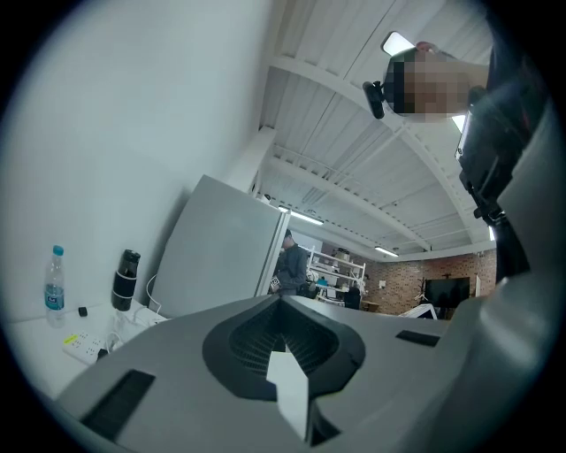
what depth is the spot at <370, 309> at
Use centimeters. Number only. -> 433.7
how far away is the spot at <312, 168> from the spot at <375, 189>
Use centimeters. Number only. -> 128.2
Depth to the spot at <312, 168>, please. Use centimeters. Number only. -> 230.0
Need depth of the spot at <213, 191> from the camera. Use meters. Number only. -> 0.650
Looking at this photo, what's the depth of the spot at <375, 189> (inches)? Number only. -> 87.1
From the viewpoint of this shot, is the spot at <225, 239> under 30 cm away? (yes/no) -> no
